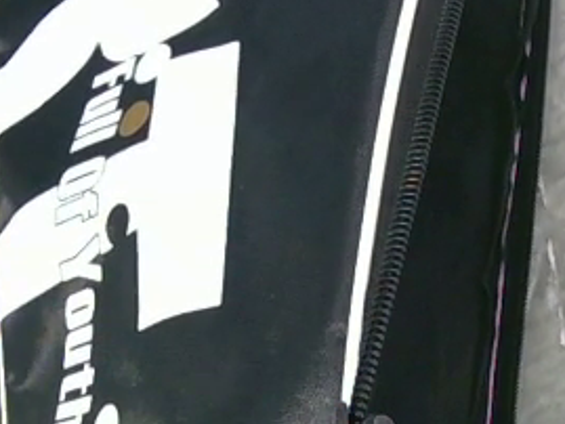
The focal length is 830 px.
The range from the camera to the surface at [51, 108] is 10.7 inches.
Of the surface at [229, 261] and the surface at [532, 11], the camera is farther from the surface at [532, 11].
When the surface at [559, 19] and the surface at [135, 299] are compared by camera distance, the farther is the surface at [559, 19].
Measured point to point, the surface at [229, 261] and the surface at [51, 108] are 3.7 inches apart.
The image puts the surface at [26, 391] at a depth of 10.1 inches.
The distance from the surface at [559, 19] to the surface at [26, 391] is 9.3 inches.
